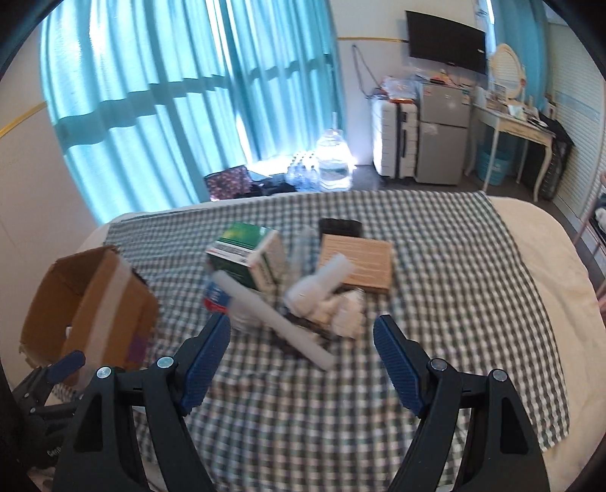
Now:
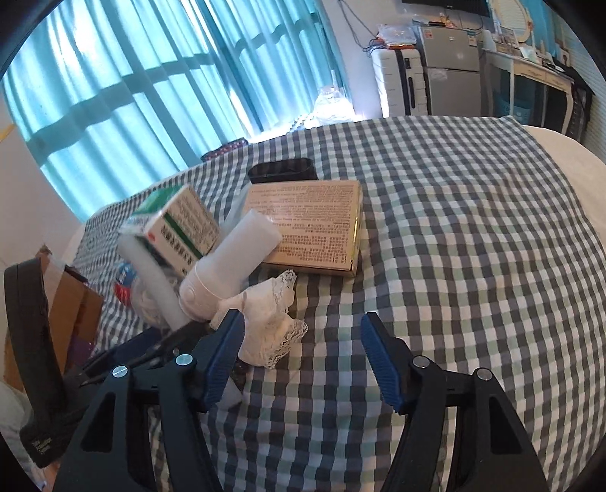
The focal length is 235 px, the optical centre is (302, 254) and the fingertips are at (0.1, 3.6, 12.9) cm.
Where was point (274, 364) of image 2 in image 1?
[353, 336]
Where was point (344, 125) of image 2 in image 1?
[368, 193]
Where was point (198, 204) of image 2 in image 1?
[279, 243]
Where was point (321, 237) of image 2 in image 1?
[371, 271]
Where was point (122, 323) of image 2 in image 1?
[193, 323]
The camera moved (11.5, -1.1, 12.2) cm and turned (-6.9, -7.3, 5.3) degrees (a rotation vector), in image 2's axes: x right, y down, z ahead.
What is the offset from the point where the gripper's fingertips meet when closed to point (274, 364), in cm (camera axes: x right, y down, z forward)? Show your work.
Same point in image 1: (353, 336)
Lens distortion: too large to triangulate
Depth ≈ 13.4 cm
Right of the camera ≈ -1.8 cm
Down from the camera ≈ 6.9 cm
From the fingertips = (right, down, depth) - fingertips = (-1.8, 6.9, 13.4) - (0.1, 3.6, 12.9) = (-1.9, 3.3, 0.5) cm
Between the fingers? no
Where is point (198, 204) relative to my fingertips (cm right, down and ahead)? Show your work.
Same point in image 1: (279, 243)
Lens distortion: too large to triangulate
Depth ≈ 21.5 cm
Right of the camera ≈ -10.4 cm
Down from the camera ≈ -5.0 cm
From the fingertips = (right, down, depth) - fingertips = (-10.4, -5.0, 21.5) - (0.1, 3.6, 12.9) = (-10.5, -8.6, 8.6) cm
Between the fingers? no
